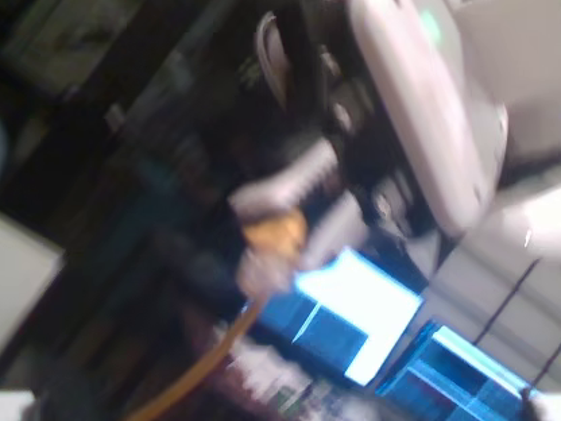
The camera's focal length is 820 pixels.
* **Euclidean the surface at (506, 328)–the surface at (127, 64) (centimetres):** 170
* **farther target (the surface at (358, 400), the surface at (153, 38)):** surface at (153, 38)
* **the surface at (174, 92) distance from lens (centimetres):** 303
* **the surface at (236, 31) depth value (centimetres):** 302
